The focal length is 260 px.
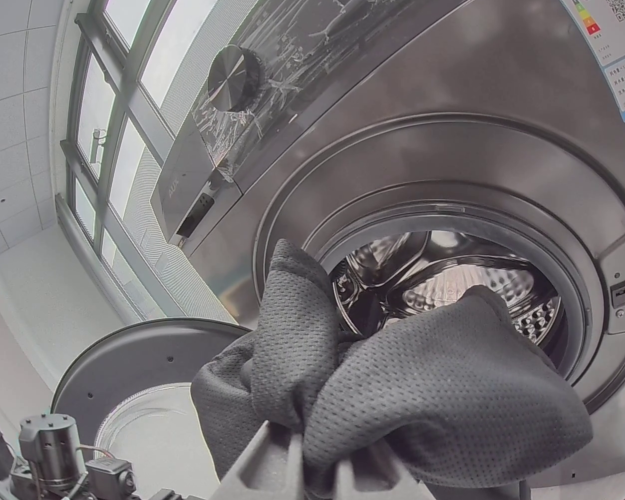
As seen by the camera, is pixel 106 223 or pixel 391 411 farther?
pixel 106 223

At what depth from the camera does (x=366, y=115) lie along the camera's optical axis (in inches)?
6.93

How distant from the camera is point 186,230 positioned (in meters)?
0.36

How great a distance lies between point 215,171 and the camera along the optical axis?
0.865 feet

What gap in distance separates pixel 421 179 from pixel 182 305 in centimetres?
271.1

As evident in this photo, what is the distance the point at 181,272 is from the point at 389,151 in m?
2.25

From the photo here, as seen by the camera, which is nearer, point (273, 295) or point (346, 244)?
point (273, 295)

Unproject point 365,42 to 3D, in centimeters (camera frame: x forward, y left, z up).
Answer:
(14.6, -3.6, 14.1)

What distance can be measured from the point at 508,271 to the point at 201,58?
4.793 ft

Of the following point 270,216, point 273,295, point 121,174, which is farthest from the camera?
point 121,174

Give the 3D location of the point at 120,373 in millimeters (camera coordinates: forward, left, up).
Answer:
(266, 247, -158)

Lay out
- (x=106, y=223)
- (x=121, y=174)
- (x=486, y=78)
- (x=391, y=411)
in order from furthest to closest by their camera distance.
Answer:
(x=106, y=223) → (x=121, y=174) → (x=486, y=78) → (x=391, y=411)

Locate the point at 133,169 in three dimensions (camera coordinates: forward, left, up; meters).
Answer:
(1.728, 1.390, 0.634)

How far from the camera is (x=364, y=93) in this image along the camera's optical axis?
168 millimetres

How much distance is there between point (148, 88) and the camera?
1.29m

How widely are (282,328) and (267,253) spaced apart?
236 mm

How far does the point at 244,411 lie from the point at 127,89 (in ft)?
6.46

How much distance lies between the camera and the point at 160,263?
225.3cm

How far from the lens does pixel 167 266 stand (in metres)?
2.20

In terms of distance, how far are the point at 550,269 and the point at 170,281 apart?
2.65 metres

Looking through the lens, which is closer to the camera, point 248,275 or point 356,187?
point 356,187

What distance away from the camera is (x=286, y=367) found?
0.236ft

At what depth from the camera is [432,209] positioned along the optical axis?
0.19 meters
